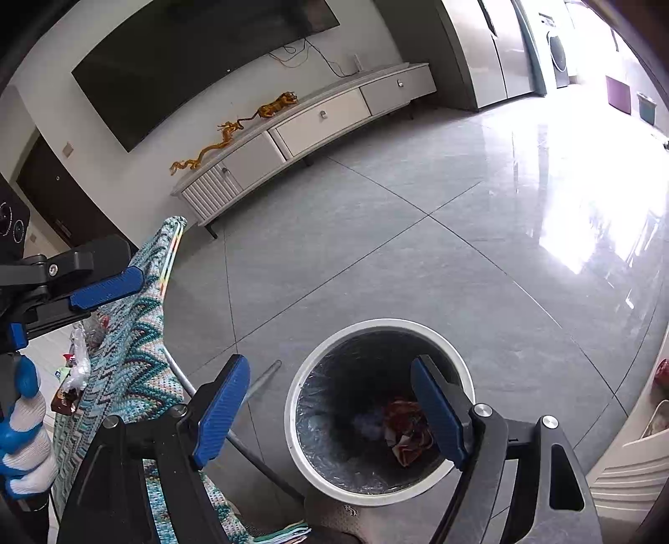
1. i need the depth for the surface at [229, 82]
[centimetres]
109.0 cm.
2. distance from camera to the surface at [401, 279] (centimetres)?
72.3 cm.
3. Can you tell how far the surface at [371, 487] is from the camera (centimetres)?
24.3 cm.
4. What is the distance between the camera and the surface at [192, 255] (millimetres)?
1474 mm.
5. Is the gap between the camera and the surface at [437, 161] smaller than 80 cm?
No.
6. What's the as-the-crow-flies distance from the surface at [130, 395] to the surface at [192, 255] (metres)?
1.514 m.
